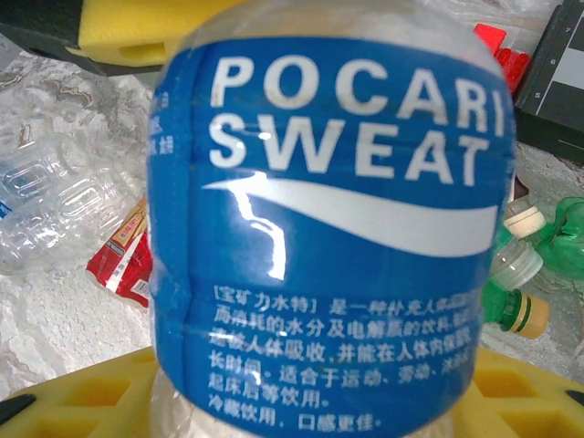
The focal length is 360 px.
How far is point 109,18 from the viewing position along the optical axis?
7.0cm

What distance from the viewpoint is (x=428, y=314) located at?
50 mm

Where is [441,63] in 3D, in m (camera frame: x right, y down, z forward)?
(0.021, -0.022, 0.049)

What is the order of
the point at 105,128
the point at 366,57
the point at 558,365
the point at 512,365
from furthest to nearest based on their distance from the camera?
the point at 105,128 > the point at 558,365 > the point at 512,365 > the point at 366,57

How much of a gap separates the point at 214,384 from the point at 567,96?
0.373m

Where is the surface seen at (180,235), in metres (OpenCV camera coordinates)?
(-0.017, 0.002, 0.054)

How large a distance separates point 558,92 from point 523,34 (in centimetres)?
11.8

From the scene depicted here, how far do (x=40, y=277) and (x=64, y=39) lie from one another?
37.0 cm

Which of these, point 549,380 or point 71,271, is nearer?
point 549,380

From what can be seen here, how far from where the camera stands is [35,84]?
45.8 cm

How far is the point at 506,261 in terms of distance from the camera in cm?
26.3

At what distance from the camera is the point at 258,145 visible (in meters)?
0.047

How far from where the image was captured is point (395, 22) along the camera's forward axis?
0.051 meters

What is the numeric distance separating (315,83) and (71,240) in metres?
0.366

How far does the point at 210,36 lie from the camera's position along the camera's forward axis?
52mm

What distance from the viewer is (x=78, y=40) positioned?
0.232 feet

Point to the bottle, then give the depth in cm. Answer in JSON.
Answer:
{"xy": [328, 228], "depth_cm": 4.7}

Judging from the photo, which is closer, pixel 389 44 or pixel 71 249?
pixel 389 44
